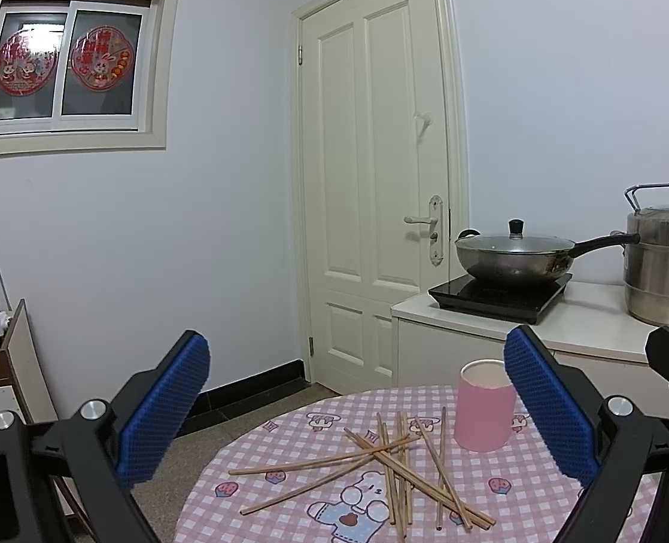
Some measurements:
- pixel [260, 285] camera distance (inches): 73.5
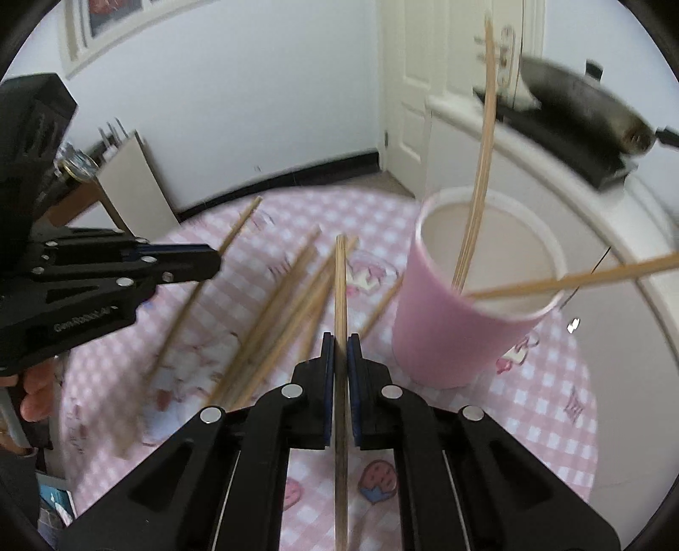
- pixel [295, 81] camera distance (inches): 43.4
